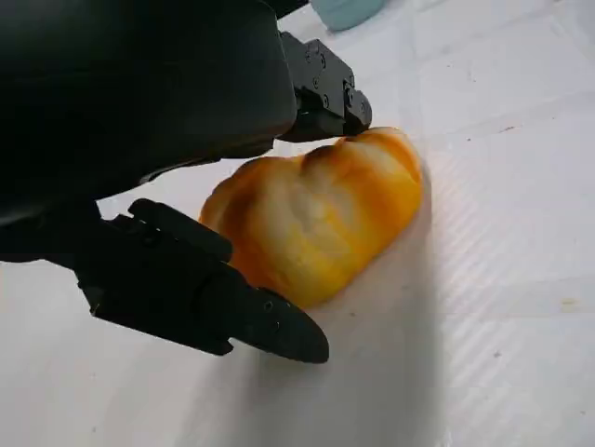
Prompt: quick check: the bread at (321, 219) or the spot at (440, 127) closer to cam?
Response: The bread at (321, 219)

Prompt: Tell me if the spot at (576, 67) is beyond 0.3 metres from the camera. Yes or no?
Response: No

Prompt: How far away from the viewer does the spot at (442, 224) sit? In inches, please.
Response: 6.0 inches

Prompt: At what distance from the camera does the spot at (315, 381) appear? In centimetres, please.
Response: 13.5 centimetres

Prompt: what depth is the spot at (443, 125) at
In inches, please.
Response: 7.7 inches

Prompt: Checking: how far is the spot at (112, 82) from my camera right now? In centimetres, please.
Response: 6.0 centimetres

